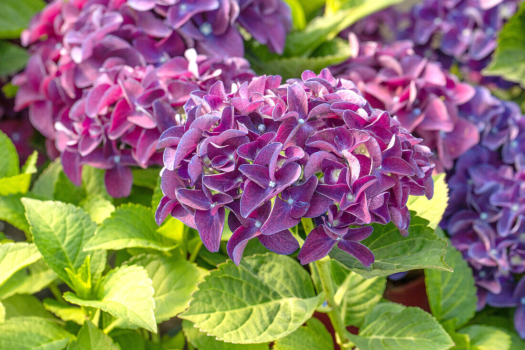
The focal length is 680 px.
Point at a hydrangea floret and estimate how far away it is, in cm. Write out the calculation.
Position in the image: (290, 166)
Edge pixels: (164, 162), (431, 170)
Apparent size = sqrt((431 - 164)**2 + (170 - 162)**2) = 267 px
Actual size ~ 14.7 cm
Distance from the camera = focal length * actual size / apparent size = 680 * 14.7 / 267 = 37.4 cm
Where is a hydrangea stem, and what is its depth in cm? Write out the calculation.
Position in the image: (329, 293)
Edge pixels: (306, 217), (346, 348)
Apparent size = sqrt((346 - 306)**2 + (348 - 217)**2) = 137 px
Actual size ~ 9.1 cm
Distance from the camera = focal length * actual size / apparent size = 680 * 9.1 / 137 = 45.2 cm
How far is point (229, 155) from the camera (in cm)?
37.8
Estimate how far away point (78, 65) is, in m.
0.536
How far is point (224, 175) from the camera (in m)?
0.373
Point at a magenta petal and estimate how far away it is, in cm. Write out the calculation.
Position in the image: (210, 228)
Edge pixels: (208, 211), (213, 251)
Apparent size = sqrt((213 - 208)**2 + (251 - 211)**2) = 40 px
Actual size ~ 2.3 cm
Distance from the camera = focal length * actual size / apparent size = 680 * 2.3 / 40 = 39.1 cm
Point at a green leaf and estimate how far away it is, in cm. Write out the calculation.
Position in the image: (253, 300)
Edge pixels: (181, 313), (312, 288)
Apparent size = sqrt((312 - 181)**2 + (313 - 288)**2) = 133 px
Actual size ~ 8.5 cm
Distance from the camera = focal length * actual size / apparent size = 680 * 8.5 / 133 = 43.5 cm
